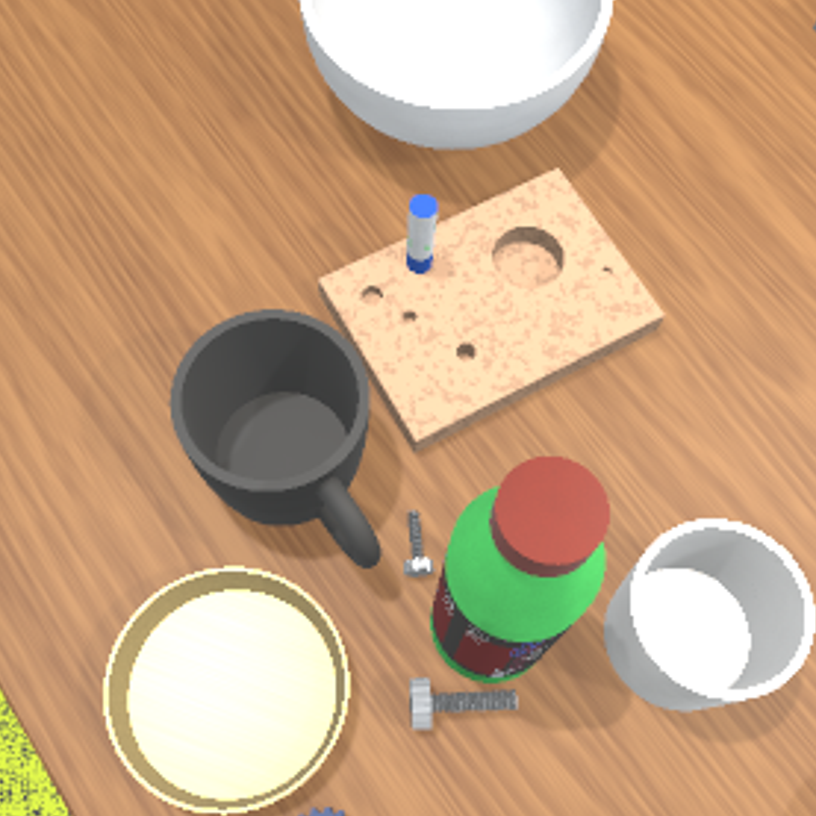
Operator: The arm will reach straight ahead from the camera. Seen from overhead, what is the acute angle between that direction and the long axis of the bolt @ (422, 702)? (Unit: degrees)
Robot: 83
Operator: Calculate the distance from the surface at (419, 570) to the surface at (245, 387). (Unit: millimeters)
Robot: 106
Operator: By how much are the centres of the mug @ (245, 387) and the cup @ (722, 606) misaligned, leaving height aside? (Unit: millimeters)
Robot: 177
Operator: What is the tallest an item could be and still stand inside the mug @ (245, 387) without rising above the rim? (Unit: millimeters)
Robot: 55
